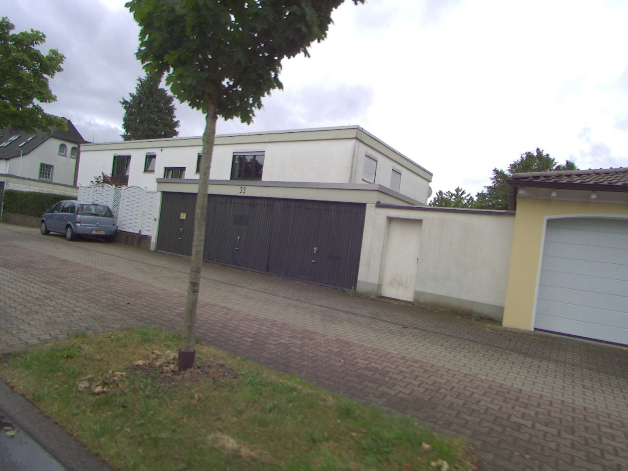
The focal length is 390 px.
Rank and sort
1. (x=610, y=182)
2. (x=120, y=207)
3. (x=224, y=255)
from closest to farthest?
(x=610, y=182), (x=224, y=255), (x=120, y=207)

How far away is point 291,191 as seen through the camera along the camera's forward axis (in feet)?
38.4

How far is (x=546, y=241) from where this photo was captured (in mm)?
7411

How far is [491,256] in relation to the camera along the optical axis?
830 cm

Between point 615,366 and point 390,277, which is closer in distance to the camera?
point 615,366

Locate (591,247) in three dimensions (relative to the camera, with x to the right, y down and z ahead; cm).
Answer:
(531, 22, 716)

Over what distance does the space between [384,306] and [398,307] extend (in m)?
0.42

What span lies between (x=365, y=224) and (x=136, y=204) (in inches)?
451

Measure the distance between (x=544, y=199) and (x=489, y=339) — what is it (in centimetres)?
291

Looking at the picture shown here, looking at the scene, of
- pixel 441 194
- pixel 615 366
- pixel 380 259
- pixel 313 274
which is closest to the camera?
pixel 615 366

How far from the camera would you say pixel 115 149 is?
30225mm

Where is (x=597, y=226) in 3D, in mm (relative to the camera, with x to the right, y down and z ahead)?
(5411, -161, 7145)

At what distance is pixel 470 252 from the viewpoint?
28.1ft

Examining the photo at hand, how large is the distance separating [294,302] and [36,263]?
21.3 ft

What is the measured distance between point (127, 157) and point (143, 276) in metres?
26.2

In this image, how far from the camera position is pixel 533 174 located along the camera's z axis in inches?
283

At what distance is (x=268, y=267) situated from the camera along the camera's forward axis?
1217 cm

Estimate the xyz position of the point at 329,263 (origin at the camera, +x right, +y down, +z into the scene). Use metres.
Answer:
(0.43, 0.75, 10.83)

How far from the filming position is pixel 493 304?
8.15 meters

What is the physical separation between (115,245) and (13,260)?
273 inches

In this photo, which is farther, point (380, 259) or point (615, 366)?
point (380, 259)

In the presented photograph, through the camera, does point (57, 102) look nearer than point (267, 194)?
No

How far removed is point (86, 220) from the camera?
16.1 m
